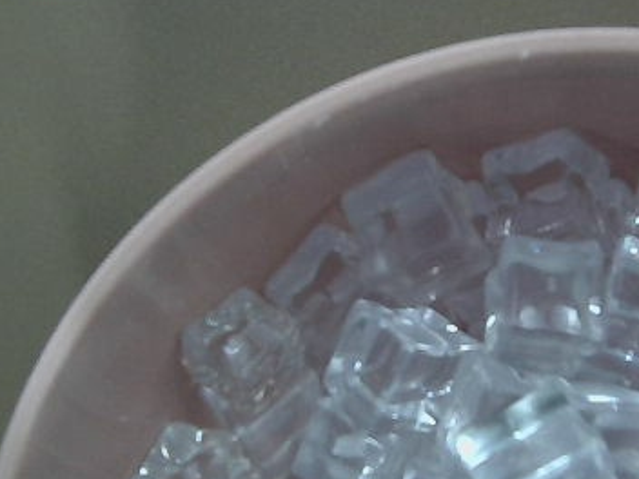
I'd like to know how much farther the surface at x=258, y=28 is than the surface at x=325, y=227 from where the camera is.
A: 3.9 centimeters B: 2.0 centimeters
A
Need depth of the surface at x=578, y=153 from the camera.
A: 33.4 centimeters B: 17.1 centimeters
B
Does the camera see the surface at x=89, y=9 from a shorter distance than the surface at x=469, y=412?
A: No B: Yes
A
